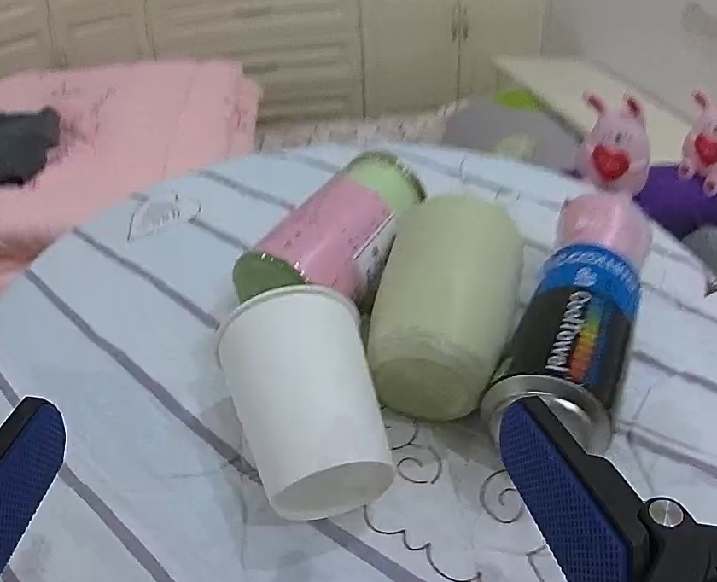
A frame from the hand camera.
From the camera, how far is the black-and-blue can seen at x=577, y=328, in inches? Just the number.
8.8
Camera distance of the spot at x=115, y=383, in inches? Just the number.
10.7
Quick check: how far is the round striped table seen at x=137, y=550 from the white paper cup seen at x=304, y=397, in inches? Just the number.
4.0
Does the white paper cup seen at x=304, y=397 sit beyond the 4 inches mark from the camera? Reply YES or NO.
YES
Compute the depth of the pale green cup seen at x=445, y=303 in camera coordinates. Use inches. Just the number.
9.5
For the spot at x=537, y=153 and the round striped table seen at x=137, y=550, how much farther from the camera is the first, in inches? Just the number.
35.7
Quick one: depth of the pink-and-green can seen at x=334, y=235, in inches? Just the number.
11.2
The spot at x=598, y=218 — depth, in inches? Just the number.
11.7
